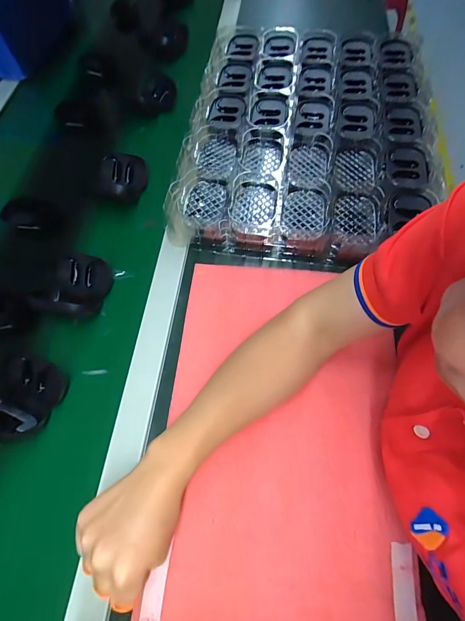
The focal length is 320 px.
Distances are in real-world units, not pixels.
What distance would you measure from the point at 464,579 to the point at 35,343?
49.5 cm

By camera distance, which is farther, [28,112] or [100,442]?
[28,112]

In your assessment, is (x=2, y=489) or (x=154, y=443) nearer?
(x=154, y=443)

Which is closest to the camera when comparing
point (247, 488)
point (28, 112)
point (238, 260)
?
point (247, 488)

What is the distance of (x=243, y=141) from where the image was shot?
0.53 meters

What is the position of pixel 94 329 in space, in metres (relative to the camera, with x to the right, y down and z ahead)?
(-0.207, 0.028, 0.482)

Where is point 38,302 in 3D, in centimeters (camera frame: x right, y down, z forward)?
(-25.6, -1.0, 42.5)

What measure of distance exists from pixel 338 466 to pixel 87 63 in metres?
0.93

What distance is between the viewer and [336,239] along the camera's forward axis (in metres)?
0.45

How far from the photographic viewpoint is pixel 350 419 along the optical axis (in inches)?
14.52

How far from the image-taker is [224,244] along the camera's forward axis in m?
0.48

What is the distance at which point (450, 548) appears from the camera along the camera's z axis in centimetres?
21.7

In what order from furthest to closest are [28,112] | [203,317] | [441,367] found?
[28,112], [203,317], [441,367]

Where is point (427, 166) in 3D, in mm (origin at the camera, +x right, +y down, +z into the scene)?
(291, -215, 482)

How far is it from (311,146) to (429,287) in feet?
1.17

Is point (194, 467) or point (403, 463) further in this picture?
point (194, 467)

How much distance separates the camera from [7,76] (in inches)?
27.73

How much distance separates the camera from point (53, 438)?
1.577ft

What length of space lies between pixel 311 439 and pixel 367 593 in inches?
5.52

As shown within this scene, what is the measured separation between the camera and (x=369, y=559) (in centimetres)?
31.5

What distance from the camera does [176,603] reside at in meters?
0.31

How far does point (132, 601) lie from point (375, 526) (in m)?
0.24

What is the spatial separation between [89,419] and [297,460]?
0.33 metres
